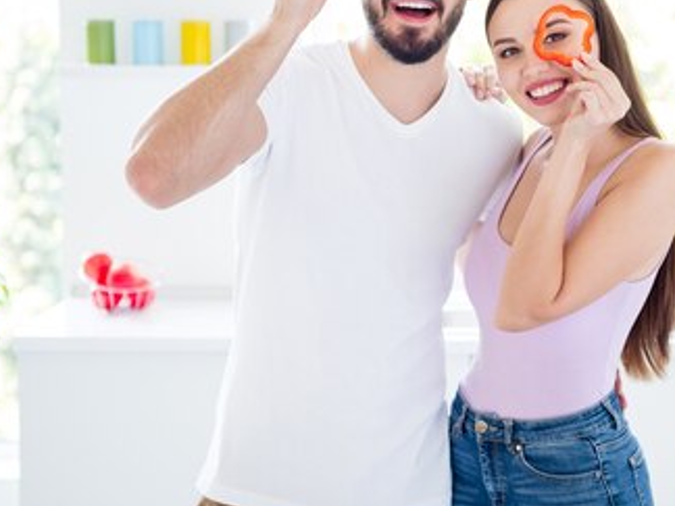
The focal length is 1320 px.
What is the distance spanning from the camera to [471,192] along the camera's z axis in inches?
78.4

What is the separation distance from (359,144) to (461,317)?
1.39 metres

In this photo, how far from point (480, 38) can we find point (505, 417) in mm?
1956

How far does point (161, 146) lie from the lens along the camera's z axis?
1789 mm

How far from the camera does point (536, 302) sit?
5.85 ft

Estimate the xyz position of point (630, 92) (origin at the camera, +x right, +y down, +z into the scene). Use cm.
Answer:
(44, -24, 196)

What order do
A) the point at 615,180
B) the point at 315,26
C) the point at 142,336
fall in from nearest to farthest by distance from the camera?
the point at 615,180
the point at 142,336
the point at 315,26

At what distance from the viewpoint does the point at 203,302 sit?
3.47 meters

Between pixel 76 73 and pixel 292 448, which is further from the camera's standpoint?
pixel 76 73

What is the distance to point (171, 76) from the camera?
343 cm

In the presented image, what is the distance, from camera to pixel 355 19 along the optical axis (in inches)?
143

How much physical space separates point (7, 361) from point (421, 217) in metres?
2.28

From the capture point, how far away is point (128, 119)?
350cm

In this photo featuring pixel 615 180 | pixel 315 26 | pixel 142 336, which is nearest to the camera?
pixel 615 180

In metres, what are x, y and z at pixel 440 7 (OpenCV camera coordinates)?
(0.15, -0.36, 1.90)

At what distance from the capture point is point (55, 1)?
3.77m

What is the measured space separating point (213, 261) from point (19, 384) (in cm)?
72

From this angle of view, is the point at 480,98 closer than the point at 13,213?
Yes

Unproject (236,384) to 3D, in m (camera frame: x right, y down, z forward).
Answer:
(-0.15, 0.19, 1.96)

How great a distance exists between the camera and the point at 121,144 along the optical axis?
351 centimetres

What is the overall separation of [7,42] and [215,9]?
70cm

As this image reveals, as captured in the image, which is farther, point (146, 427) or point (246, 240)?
point (146, 427)

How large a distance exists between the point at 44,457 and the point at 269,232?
130cm
